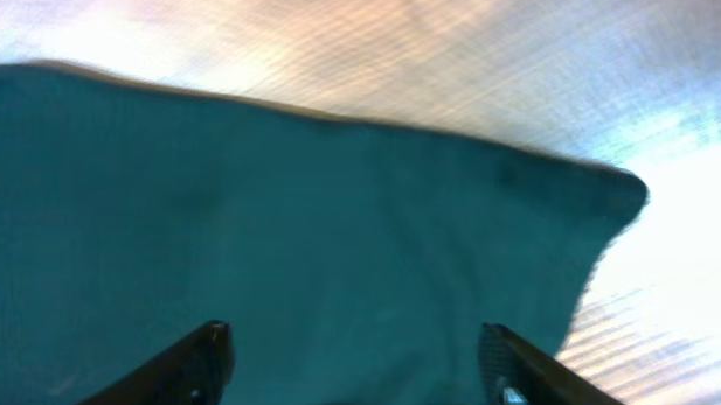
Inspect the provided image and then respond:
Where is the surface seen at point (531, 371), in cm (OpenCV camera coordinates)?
(3.1, 3.1, 7.0)

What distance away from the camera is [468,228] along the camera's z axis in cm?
19.8

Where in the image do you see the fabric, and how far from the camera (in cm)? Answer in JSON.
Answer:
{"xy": [288, 225], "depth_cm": 20.5}

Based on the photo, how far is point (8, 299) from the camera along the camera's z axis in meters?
0.229

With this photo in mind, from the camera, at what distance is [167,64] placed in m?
0.188

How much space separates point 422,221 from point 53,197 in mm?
208

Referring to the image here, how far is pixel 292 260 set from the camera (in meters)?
0.209

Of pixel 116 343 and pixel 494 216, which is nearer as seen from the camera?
pixel 494 216

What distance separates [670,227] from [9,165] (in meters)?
0.354

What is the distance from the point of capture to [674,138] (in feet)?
0.588

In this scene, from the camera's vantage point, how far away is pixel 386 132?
189mm

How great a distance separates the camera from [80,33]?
187 millimetres

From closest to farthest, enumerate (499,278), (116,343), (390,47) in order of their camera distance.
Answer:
(390,47), (499,278), (116,343)

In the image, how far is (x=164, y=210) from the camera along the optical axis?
0.208 m

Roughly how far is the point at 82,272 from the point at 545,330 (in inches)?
10.59

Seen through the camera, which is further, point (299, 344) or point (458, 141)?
point (299, 344)

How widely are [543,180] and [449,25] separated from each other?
0.088 meters

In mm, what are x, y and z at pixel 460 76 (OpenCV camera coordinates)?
(48, -60, 180)
